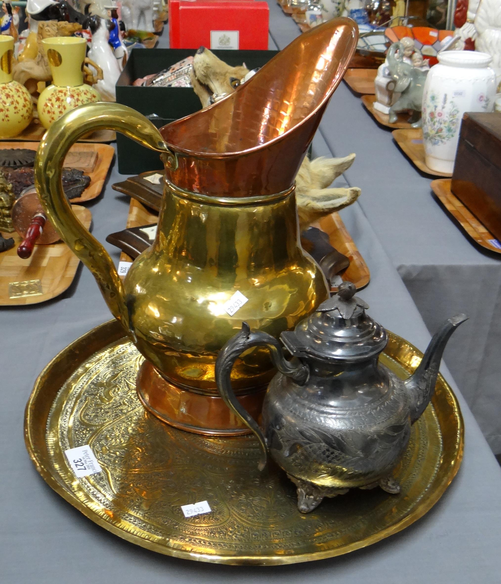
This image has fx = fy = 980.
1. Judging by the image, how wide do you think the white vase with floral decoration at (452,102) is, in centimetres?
It's about 13 centimetres across.
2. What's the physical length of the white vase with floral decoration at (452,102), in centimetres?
Looks like 23 centimetres.
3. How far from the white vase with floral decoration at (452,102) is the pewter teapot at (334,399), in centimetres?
It's about 96 centimetres.
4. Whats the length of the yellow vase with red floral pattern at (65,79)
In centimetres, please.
I make the yellow vase with red floral pattern at (65,79) about 18 centimetres.
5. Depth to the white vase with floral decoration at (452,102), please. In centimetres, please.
Around 175 centimetres.
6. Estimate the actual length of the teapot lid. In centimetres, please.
Maybe 9 centimetres.
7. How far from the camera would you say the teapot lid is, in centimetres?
It's roughly 93 centimetres from the lens.
